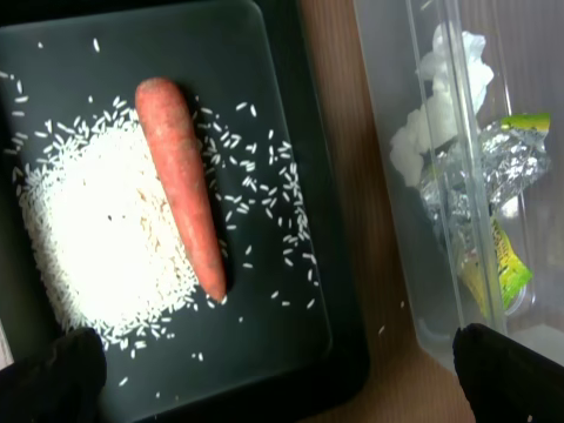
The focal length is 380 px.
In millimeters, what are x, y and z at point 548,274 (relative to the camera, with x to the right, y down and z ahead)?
(212, 50, 304)

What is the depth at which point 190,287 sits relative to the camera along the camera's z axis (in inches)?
9.67

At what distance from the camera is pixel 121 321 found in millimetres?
236

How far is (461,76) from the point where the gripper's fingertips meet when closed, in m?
0.148

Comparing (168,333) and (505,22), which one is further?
(505,22)

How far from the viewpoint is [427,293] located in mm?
265

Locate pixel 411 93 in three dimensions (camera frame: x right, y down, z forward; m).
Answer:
(0.079, -0.072, 0.234)

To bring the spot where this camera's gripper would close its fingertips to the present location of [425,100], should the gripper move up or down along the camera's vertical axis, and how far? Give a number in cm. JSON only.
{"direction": "up", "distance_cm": 9.5}

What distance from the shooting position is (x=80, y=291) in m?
0.229

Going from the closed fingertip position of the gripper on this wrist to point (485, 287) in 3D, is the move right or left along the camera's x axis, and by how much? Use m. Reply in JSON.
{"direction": "right", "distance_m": 0.103}

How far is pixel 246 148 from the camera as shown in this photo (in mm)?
249

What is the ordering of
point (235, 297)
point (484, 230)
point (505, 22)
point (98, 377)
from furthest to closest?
point (505, 22) → point (235, 297) → point (484, 230) → point (98, 377)

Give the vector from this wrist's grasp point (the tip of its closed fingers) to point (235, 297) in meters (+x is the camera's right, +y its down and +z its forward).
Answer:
(-0.029, 0.024, 0.159)

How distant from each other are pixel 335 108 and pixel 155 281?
6.53 inches

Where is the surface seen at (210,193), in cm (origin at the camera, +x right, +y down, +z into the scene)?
(-4.6, -1.2, 24.5)

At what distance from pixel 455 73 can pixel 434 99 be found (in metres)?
0.043

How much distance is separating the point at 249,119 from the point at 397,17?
10.7 centimetres

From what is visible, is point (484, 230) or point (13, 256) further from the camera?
point (13, 256)

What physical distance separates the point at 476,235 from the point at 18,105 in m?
0.258

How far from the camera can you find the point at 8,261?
20.2 cm

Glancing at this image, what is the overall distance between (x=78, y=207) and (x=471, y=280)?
0.748 feet

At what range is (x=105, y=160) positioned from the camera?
0.747 feet

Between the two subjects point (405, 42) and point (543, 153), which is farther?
point (543, 153)

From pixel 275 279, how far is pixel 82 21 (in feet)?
0.647

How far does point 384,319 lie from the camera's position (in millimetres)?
285

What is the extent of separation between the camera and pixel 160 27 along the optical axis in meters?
0.231

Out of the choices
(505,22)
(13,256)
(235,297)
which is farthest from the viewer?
(505,22)
